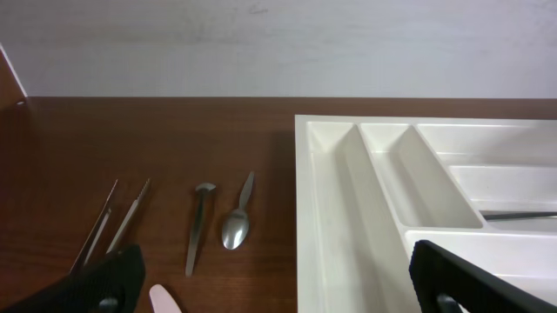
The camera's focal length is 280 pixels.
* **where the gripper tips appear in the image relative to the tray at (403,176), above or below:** Below
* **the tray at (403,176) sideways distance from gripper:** Right: 7 in
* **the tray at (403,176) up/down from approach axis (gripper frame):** Down: 5 in
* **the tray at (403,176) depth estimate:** 16 in
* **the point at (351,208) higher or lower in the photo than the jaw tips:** Higher
